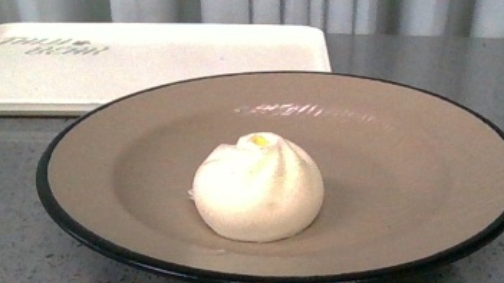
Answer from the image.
Prompt: For the bun and the plate, whose distance to the camera is larger? Reply in plain English.
Response: The plate is further.

Prompt: Can I get the width of the bun? Reply in plain English.
Response: About 2.2 in, judging by the image.

